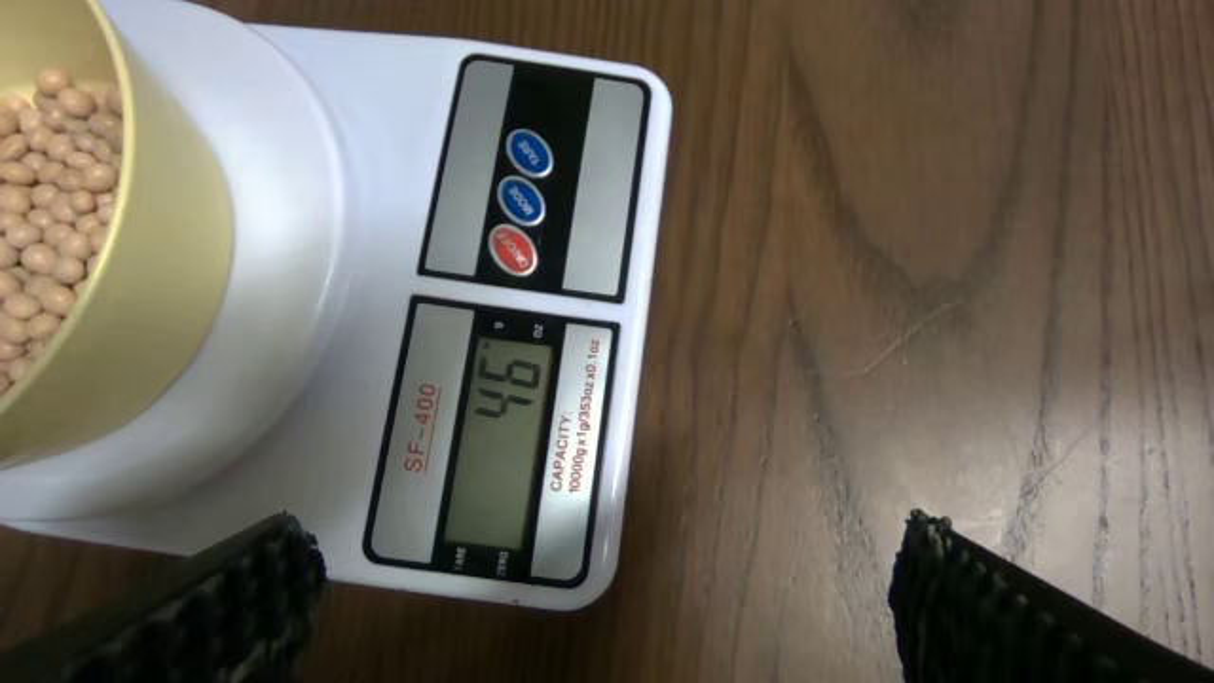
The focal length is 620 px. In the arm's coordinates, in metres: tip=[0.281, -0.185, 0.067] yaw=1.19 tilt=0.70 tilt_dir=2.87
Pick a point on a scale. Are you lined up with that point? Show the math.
Scale: pixel (399, 405)
Going straight down, the gripper lands at: (632, 531)
Error right in the picture ≈ -0.059 m
Error up in the picture ≈ 0.031 m
Picture right, in the arm's axes = (cos(yaw), sin(yaw)) = (cos(1.19), sin(1.19)) = (0.372, 0.928)
Picture up, in the arm's axes = (-sin(yaw), cos(yaw)) = (-0.928, 0.372)
Move = error right × picture right + error up × picture up = -0.059 × (0.372, 0.928) + 0.031 × (-0.928, 0.372) = (-0.051, -0.043) m
Target = tip + move = (0.281, -0.185) + (-0.051, -0.043) = (0.230, -0.228) m
Distance to move = √((-0.051)² + (-0.043)²) = 0.067 m
Lined up (within 0.02 m)? 0.067 ≥ 0.02, so no
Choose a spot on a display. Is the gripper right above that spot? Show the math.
Display: pixel (513, 363)
Going straight down, the gripper lands at: (632, 531)
Error right in the picture ≈ -0.031 m
Error up in the picture ≈ 0.043 m
Picture right, in the arm's axes = (cos(yaw), sin(yaw)) = (cos(1.19), sin(1.19)) = (0.372, 0.928)
Picture up, in the arm's axes = (-sin(yaw), cos(yaw)) = (-0.928, 0.372)
Move = error right × picture right + error up × picture up = -0.031 × (0.372, 0.928) + 0.043 × (-0.928, 0.372) = (-0.051, -0.013) m
Target = tip + move = (0.281, -0.185) + (-0.051, -0.013) = (0.230, -0.198) m
Distance to move = √((-0.051)² + (-0.013)²) = 0.053 m
Lined up (within 0.02 m)? 0.053 ≥ 0.02, so no
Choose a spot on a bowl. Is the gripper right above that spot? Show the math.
Bowl: pixel (128, 340)
Going straight down, the gripper lands at: (632, 531)
Error right in the picture ≈ -0.092 m
Error up in the picture ≈ 0.036 m
Picture right, in the arm's axes = (cos(yaw), sin(yaw)) = (cos(1.19), sin(1.19)) = (0.372, 0.928)
Picture up, in the arm's axes = (-sin(yaw), cos(yaw)) = (-0.928, 0.372)
Move = error right × picture right + error up × picture up = -0.092 × (0.372, 0.928) + 0.036 × (-0.928, 0.372) = (-0.068, -0.072) m
Target = tip + move = (0.281, -0.185) + (-0.068, -0.072) = (0.213, -0.257) m
Distance to move = √((-0.068)² + (-0.072)²) = 0.099 m
Lined up (within 0.02 m)? 0.099 ≥ 0.02, so no
